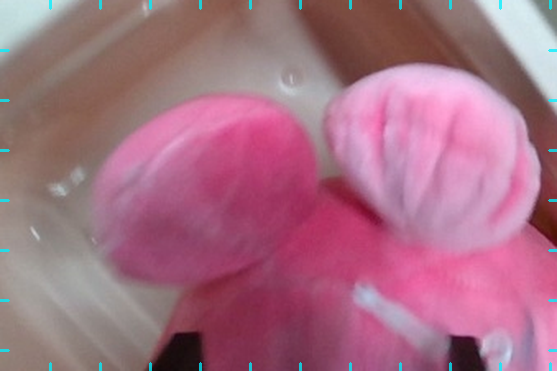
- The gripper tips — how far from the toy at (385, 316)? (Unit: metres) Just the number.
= 0.019
